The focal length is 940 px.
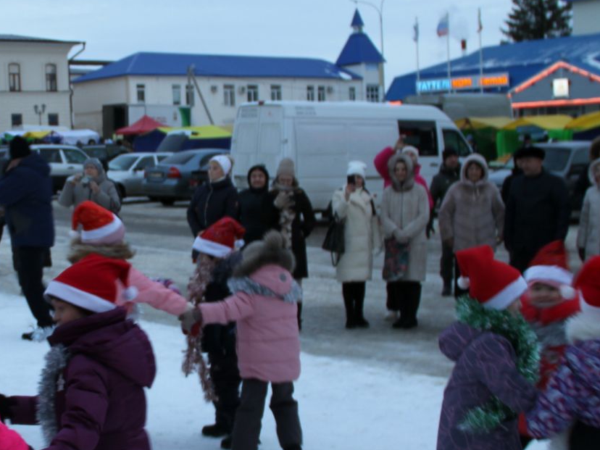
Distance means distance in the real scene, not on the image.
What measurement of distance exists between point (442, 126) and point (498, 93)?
759 inches

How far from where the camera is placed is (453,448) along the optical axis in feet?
12.6

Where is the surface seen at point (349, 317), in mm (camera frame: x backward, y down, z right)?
(-9551, 923, 482)

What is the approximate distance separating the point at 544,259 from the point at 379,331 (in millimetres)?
5125

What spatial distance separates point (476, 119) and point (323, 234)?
12854mm

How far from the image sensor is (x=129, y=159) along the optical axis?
26814 millimetres

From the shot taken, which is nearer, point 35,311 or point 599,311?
point 599,311

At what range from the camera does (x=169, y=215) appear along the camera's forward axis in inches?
876

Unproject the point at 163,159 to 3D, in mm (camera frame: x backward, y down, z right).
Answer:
(-25954, -1853, -3803)

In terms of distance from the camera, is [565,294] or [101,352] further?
[565,294]

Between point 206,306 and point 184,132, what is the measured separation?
32087mm

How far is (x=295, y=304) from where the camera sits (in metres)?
5.14

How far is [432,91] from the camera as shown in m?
42.4

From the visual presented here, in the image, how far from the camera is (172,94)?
65367mm

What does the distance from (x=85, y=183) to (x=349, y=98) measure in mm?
65697

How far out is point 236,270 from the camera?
4937 mm

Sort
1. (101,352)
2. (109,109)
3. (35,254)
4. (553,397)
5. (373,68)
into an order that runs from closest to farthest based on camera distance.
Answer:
(101,352) → (553,397) → (35,254) → (109,109) → (373,68)

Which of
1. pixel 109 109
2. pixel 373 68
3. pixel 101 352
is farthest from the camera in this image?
pixel 373 68

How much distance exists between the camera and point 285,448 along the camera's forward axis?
5.11 m

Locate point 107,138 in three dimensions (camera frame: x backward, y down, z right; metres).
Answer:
(-65.55, -6.23, -13.62)

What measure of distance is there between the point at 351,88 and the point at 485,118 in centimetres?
4443

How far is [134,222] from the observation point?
799 inches

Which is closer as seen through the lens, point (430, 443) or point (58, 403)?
point (58, 403)
